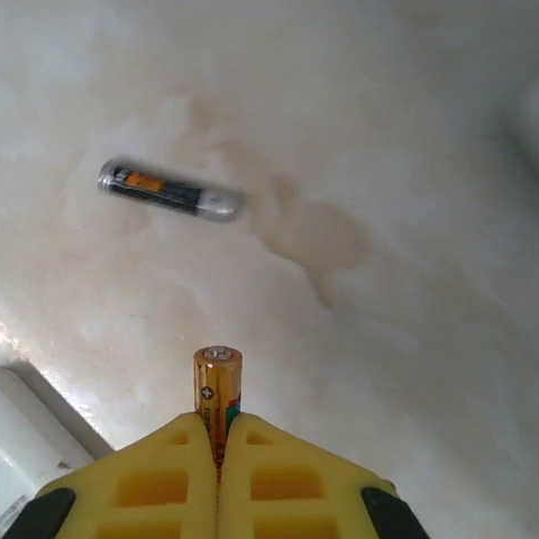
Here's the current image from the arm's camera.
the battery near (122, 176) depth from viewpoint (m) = 0.141
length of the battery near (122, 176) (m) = 0.047
